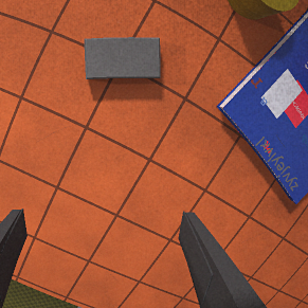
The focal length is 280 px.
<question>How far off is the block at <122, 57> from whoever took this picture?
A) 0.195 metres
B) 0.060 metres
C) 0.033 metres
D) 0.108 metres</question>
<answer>A)</answer>
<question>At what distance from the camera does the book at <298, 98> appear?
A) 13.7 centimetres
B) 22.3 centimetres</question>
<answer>B)</answer>
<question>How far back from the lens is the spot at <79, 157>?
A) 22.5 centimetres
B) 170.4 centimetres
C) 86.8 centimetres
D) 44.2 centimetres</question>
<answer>A)</answer>
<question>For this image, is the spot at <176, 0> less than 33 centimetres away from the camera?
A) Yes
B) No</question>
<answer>A)</answer>
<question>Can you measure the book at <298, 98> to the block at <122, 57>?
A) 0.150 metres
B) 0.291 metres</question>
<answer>A)</answer>
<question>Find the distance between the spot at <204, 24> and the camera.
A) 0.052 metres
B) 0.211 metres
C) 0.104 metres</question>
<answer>B)</answer>
